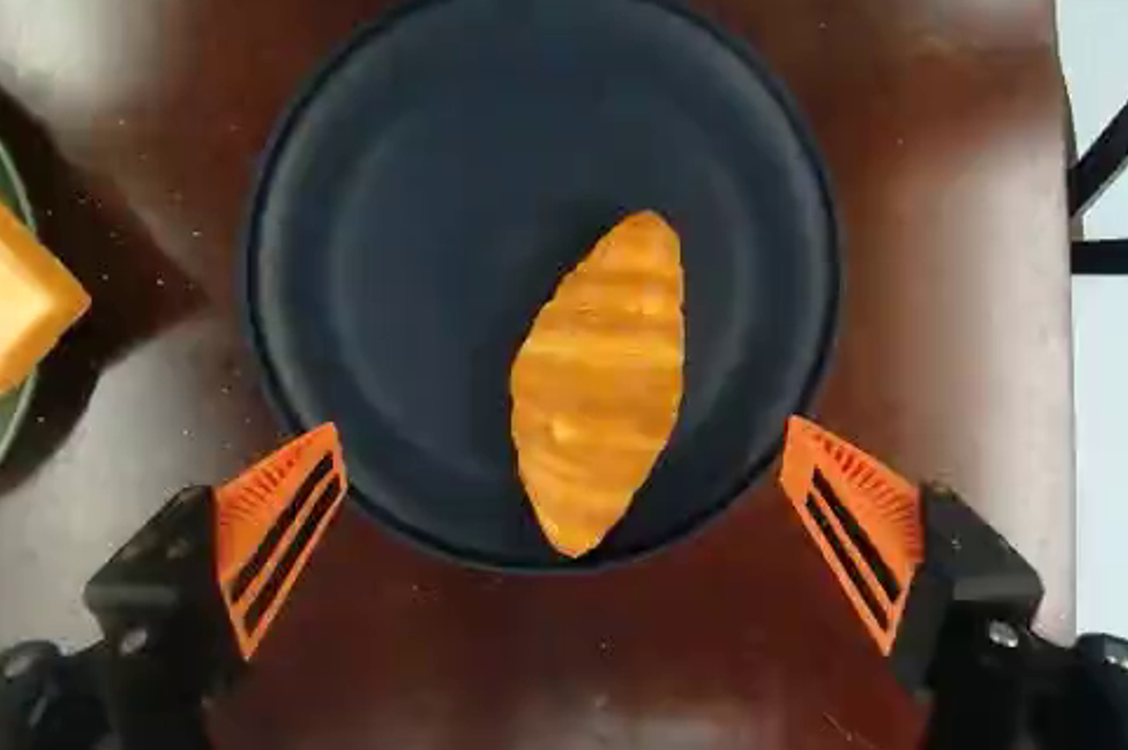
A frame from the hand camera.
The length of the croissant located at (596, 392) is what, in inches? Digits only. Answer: 4.9
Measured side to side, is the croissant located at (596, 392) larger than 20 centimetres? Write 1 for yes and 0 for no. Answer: 0
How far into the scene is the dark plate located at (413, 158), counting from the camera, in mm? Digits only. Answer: 248
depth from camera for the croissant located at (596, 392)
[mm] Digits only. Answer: 211
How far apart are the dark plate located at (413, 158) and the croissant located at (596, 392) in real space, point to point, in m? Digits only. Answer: 0.132
